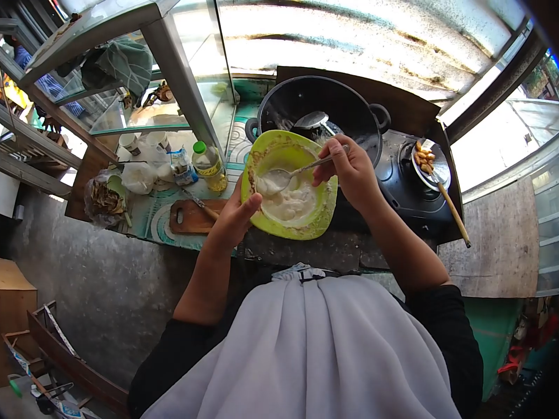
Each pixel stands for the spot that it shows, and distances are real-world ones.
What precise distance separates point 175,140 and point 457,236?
1300 millimetres

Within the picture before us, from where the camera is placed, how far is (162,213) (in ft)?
2.226

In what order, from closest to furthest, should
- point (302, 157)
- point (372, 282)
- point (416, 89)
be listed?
1. point (372, 282)
2. point (302, 157)
3. point (416, 89)

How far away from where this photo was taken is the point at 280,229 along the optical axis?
1.082 ft

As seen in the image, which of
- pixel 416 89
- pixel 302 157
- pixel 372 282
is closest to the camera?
pixel 372 282

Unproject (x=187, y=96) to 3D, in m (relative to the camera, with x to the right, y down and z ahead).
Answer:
(-0.176, -0.224, 0.351)

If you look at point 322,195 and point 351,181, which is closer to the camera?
point 351,181

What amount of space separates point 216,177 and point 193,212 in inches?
5.49

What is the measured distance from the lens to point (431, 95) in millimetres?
631

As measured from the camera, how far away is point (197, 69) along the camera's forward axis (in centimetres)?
54.7

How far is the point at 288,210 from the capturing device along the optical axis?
365 mm

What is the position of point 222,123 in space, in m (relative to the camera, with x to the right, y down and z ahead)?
(-0.200, -0.313, 0.717)

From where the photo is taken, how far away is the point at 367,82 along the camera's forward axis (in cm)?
65.4

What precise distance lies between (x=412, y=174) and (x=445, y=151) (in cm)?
27.7

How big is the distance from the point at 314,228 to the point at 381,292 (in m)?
0.162

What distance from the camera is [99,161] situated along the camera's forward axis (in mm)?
657

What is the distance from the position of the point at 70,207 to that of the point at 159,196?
1.305 ft

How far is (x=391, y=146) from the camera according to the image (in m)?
0.707

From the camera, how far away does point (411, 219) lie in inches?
27.20

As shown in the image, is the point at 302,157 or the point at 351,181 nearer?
the point at 351,181

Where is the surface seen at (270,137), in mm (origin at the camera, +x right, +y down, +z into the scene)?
(-14, -115, 329)

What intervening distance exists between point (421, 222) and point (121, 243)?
2.050 meters

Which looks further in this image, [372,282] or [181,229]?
[181,229]
